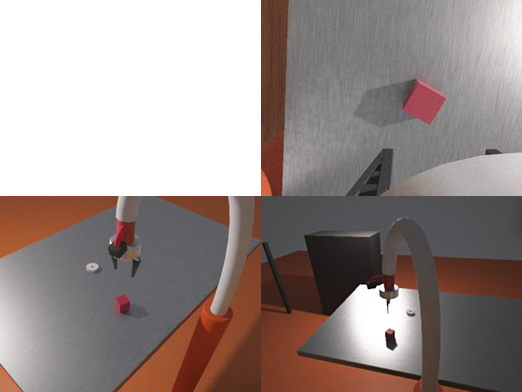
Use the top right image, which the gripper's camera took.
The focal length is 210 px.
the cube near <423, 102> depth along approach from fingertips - 10.9 centimetres.
